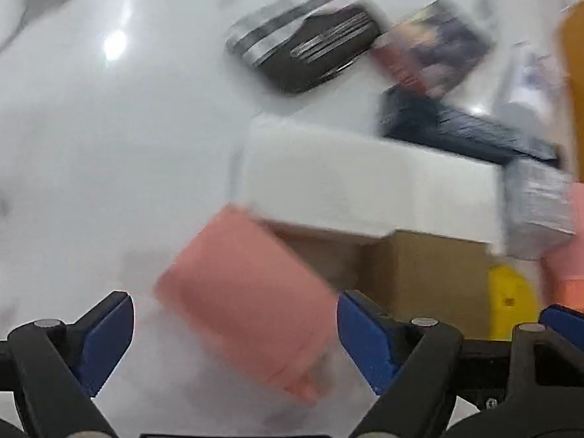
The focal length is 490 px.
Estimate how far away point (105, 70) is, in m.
0.288
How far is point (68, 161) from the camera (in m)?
0.260
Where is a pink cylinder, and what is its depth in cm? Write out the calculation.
Pixel: (249, 313)
Edges: (188, 243), (321, 363)
Span in pixels = √((321 − 188)² + (363 − 243)²) = 179 px
Physical span ≈ 7.3 cm
Depth = focal length × physical span ÷ span in pixels = 490 × 7.3 ÷ 179 = 20.0 cm
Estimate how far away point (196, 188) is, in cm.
26.7
